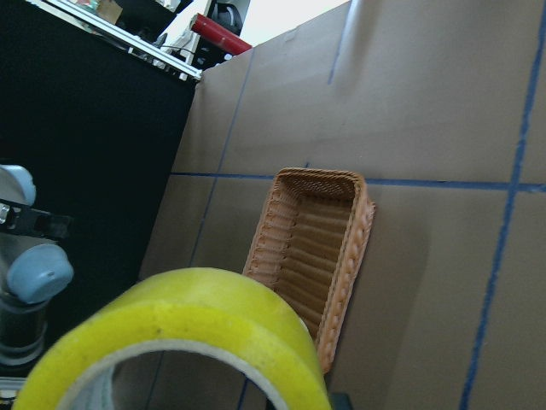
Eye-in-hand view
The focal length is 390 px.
Quick one: depth of the spot at <320, 44>?
a) 76.2 inches
b) 34.7 inches
c) 167.1 inches
d) 366.7 inches
=> b
In this picture, how far from the camera is the spot at <369, 36>?
a) 70.3 inches
b) 45.6 inches
c) 29.6 inches
=> c
what depth is the spot at <270, 87> at
a) 12.3 inches
b) 40.1 inches
c) 22.2 inches
=> b
The spot at <299, 216> or the spot at <65, 204>: which one is farther away from the camera?
a) the spot at <65, 204>
b) the spot at <299, 216>
=> a
